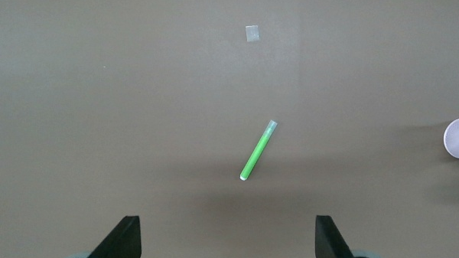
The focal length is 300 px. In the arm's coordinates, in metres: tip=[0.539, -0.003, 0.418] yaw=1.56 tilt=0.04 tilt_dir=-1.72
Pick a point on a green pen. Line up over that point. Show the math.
Green pen: pixel (258, 150)
Going straight down, the gripper lands at: (251, 124)
Offset right in the image ≈ 0.013 m
Offset up in the image ≈ -0.050 m
Image right, in the arm's axes = (cos(yaw), sin(yaw)) = (cos(1.56), sin(1.56)) = (0.011, 1.000)
Image up, in the arm's axes = (-sin(yaw), cos(yaw)) = (-1.000, 0.011)
Move = offset right * image right + offset up * image up = 0.013 * (0.011, 1.000) + (-0.050) * (-1.000, 0.011) = (0.050, 0.012) m
New position = tip + move = (0.539, -0.003) + (0.050, 0.012) = (0.589, 0.009) m
Length of the move = sqrt(0.050^2 + 0.012^2) = 0.051 m
Lined up already (within 0.02 m)? 0.051 >= 0.02, so no
